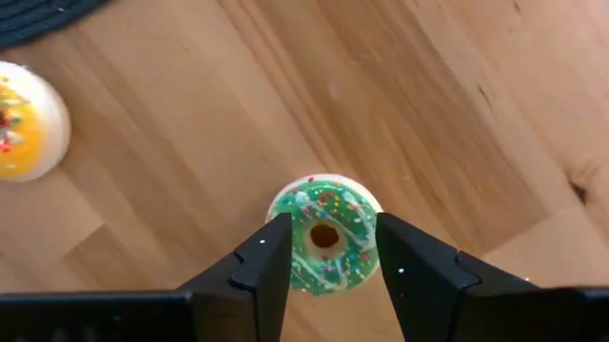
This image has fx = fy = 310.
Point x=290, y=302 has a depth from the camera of 14.9 centimeters.
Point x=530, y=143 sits 12.8 centimeters from the camera.
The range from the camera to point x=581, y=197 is 13.1 centimeters.
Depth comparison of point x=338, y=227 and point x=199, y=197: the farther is point x=199, y=197.
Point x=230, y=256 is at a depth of 7.3 centimeters.
